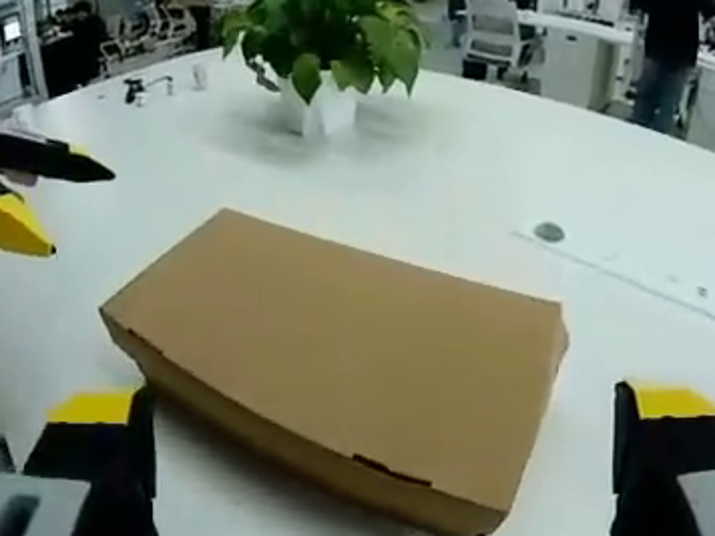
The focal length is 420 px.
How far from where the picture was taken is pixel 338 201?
1.842 feet

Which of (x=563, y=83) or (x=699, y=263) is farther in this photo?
(x=563, y=83)

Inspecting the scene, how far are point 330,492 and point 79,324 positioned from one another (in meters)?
0.315

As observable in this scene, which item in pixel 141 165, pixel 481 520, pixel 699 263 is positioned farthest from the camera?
pixel 141 165

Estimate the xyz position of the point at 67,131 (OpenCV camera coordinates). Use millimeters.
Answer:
(-783, -329, 893)

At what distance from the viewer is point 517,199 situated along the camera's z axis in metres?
0.549

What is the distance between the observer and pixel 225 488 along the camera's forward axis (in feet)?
0.862

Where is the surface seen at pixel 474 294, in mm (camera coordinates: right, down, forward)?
(79, 19, 280)

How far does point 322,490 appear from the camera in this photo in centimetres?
26.3

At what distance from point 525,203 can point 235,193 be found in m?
0.409

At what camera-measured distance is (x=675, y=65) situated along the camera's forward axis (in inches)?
71.86

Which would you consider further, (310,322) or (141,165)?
(141,165)

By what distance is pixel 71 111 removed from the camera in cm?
105.1

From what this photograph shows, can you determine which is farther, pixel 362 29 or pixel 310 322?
pixel 362 29

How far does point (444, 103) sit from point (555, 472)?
817 mm

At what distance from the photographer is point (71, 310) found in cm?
39.9

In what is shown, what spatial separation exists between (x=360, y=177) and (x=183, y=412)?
0.418 m

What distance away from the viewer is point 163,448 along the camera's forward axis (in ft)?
0.935

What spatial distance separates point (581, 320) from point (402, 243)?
215 mm

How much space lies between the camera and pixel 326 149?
69.6 cm

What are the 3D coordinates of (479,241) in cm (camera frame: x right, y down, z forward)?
(14.1, -2.9, 47.9)

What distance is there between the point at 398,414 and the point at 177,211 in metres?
0.462

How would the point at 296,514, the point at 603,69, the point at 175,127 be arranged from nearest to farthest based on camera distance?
the point at 296,514 < the point at 175,127 < the point at 603,69
